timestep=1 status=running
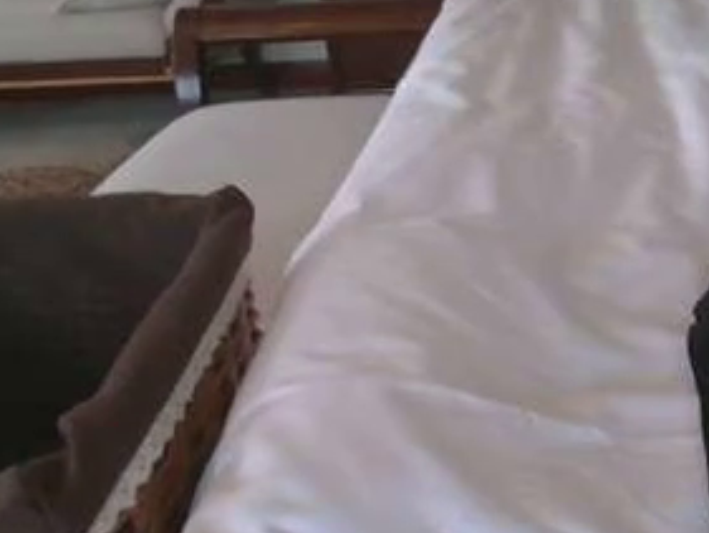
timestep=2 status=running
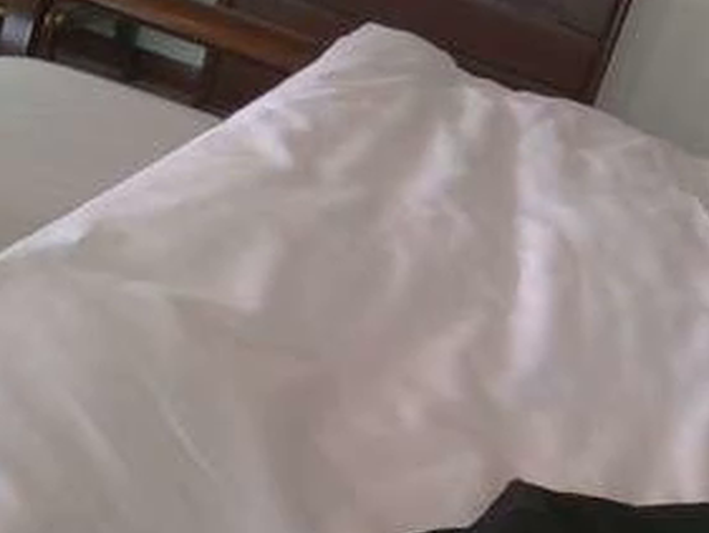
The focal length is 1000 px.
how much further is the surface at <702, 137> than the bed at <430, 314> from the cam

~273.3 centimeters

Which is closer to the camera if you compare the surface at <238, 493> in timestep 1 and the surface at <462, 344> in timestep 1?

the surface at <238, 493> in timestep 1

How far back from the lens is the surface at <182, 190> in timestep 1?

~131.2 centimeters

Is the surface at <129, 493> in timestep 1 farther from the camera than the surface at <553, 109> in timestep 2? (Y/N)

N

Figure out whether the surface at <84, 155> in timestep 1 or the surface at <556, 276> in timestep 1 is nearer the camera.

the surface at <556, 276> in timestep 1

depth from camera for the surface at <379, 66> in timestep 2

~123.3 centimeters

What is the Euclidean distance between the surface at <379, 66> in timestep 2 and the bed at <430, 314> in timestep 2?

~72.3 centimeters

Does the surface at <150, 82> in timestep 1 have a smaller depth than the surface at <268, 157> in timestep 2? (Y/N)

N

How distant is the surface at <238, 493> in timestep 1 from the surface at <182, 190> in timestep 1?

~98.5 centimeters

